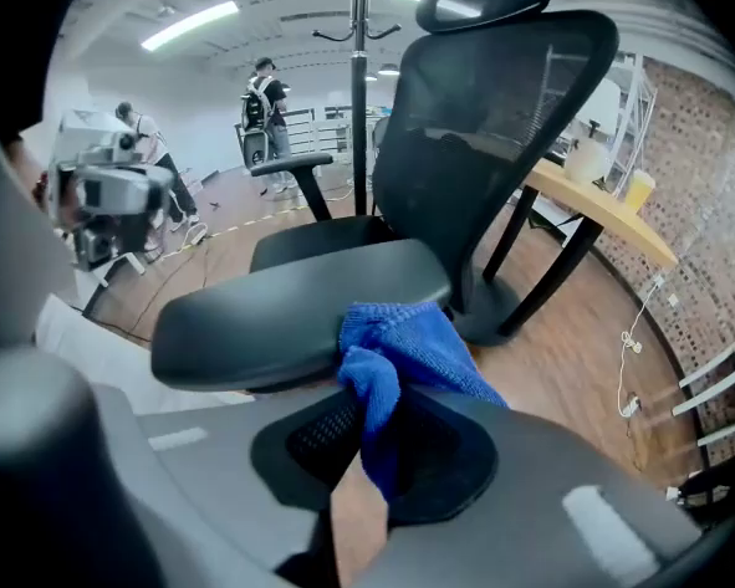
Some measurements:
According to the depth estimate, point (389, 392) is 88mm from the camera.
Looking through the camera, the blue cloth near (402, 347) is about 100mm away.
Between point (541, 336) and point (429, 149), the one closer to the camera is point (429, 149).
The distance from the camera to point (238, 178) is 2630mm.
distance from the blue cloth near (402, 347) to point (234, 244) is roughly 1894mm
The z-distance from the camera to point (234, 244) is 1474mm.
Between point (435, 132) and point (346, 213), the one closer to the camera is point (435, 132).
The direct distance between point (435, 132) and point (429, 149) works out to 38mm.
